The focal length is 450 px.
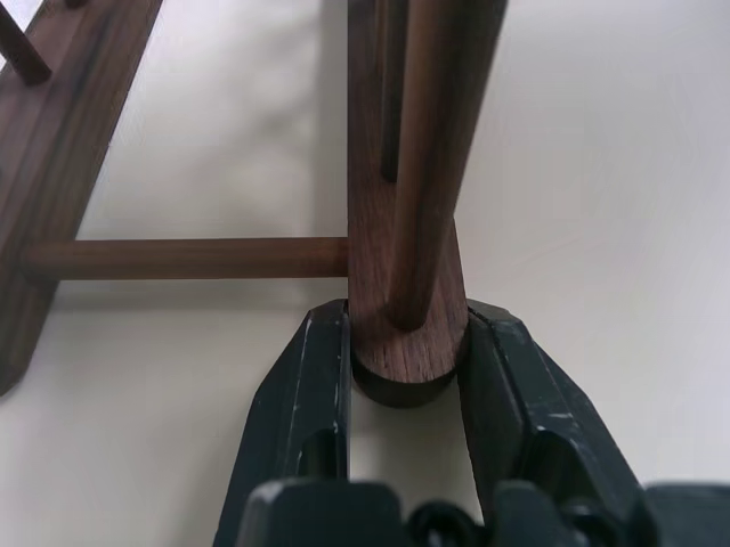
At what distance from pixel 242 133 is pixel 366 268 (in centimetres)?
7.9

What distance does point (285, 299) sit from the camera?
0.373 ft

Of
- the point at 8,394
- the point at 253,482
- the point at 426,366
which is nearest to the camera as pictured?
the point at 253,482

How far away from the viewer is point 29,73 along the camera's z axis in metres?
0.128

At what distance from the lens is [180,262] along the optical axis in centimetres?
10.4

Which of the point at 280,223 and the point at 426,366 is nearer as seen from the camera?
the point at 426,366

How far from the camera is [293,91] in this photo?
15.4cm

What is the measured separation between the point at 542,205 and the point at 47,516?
0.456ft

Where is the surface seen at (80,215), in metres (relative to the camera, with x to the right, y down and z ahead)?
(-0.084, -0.018, 0.132)

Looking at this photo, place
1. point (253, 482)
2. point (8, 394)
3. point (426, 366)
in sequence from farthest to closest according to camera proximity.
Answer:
1. point (8, 394)
2. point (426, 366)
3. point (253, 482)

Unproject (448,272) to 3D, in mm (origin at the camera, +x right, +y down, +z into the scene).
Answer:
(17, 0, 92)

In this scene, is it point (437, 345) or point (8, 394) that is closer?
point (437, 345)

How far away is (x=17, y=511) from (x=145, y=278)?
54mm

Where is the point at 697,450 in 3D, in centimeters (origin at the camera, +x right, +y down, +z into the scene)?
(7.1, 3.8, 9.5)

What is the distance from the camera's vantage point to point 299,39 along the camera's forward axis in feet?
0.550

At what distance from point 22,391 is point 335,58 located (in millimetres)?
140

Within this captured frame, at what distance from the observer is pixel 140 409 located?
0.102 metres

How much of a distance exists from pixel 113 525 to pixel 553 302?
110mm

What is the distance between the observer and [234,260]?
10.2 cm

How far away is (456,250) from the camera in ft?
0.314

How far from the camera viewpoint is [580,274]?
4.54 inches

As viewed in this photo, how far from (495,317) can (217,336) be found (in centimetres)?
6.6
